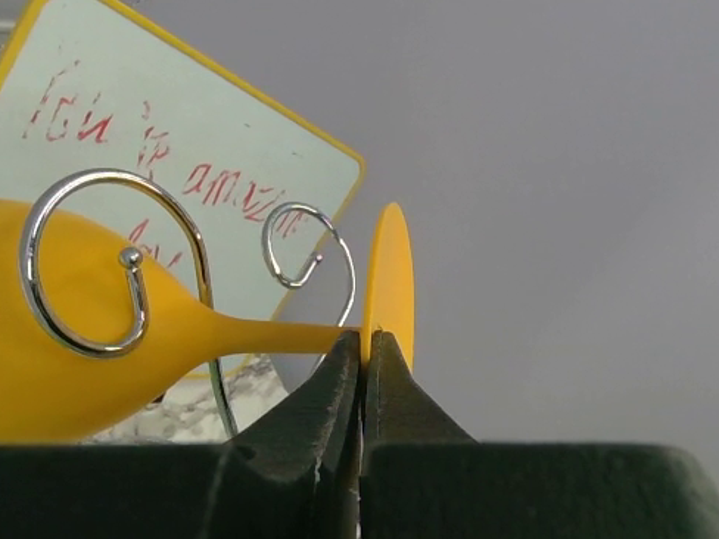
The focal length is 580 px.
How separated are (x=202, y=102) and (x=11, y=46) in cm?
12.8

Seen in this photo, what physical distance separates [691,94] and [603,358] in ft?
1.000

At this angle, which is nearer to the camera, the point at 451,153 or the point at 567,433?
the point at 451,153

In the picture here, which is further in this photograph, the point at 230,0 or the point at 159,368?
the point at 230,0

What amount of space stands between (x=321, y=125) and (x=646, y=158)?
357 mm

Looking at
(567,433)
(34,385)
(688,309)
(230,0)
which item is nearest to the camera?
(34,385)

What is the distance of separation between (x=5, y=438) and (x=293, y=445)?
0.094 m

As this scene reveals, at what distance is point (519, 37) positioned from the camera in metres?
0.577

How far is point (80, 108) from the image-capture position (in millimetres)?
365

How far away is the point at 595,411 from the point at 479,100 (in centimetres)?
39.9

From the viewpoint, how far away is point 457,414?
755 millimetres

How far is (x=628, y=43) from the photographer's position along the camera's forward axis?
1.790ft

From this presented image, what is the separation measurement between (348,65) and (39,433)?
1.878 feet

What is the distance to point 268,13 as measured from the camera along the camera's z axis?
0.651 meters

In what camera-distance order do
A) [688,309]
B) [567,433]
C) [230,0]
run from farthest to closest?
1. [567,433]
2. [230,0]
3. [688,309]

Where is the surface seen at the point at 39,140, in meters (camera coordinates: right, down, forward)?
(-0.193, -0.078, 0.358)

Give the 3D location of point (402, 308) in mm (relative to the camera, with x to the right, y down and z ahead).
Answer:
(14, 12, 182)

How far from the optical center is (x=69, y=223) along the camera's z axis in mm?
160

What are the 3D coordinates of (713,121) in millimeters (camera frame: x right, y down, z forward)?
(349, -146, 544)

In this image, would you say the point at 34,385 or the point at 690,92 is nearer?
the point at 34,385

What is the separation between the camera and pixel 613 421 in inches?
27.08

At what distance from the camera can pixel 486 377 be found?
72.2 centimetres

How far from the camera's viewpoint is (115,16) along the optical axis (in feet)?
1.141
